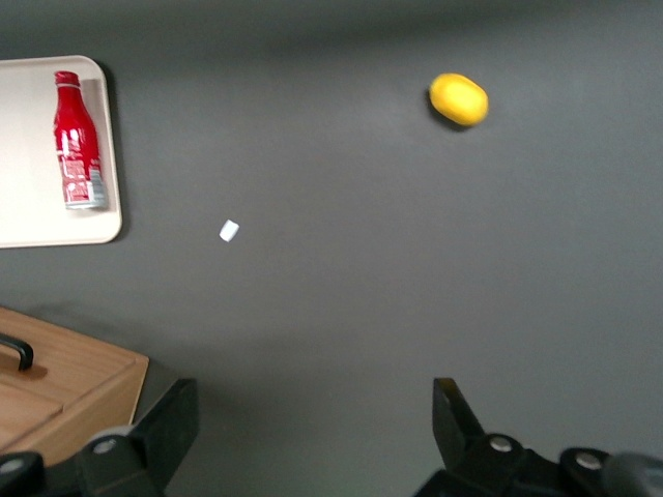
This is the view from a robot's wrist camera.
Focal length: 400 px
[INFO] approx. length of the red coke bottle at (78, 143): 19.1cm
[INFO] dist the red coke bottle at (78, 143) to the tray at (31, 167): 11.1cm
